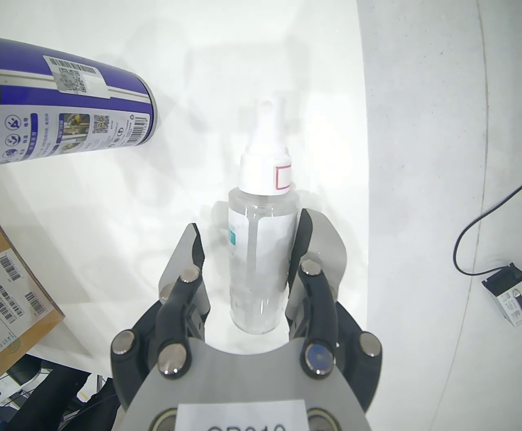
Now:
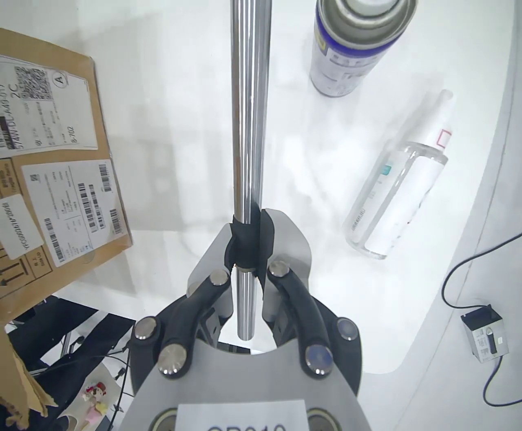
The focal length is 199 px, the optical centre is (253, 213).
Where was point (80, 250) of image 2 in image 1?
[3, 343]
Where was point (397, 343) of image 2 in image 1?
hidden
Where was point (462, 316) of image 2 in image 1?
[484, 282]
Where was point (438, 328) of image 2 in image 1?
[459, 299]
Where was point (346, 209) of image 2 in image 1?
[224, 260]
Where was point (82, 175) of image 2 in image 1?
out of view
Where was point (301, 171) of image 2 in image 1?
[158, 228]
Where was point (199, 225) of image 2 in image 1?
[103, 294]
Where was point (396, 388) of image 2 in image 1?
[429, 366]
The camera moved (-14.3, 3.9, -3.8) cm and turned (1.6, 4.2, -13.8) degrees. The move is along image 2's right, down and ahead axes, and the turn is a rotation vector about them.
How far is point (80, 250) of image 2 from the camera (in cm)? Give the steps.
In image 1: (3, 343)
Lens distortion: too large to triangulate
Estimated depth ≈ 21.6 cm
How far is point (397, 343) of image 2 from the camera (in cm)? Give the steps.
In image 1: hidden, so can't triangulate
Estimated depth ≈ 24.0 cm
